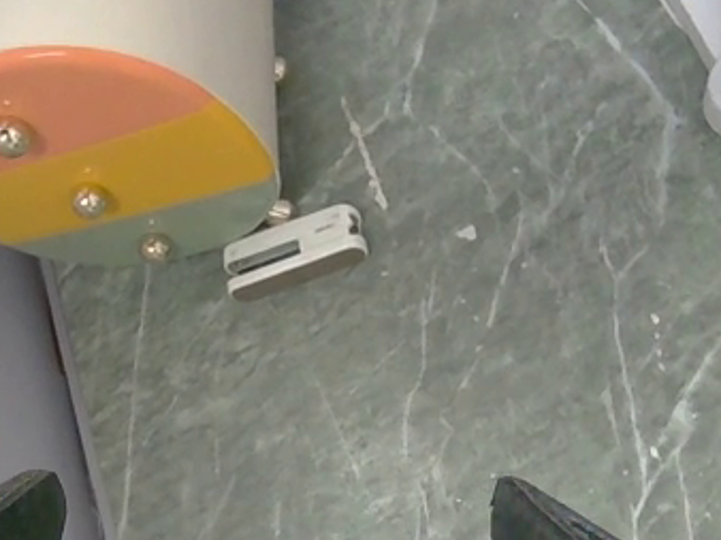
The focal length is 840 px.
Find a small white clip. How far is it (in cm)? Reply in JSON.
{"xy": [282, 257], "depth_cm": 59.9}
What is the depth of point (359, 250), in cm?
58.3
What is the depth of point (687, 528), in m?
0.476
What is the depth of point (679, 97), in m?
0.536
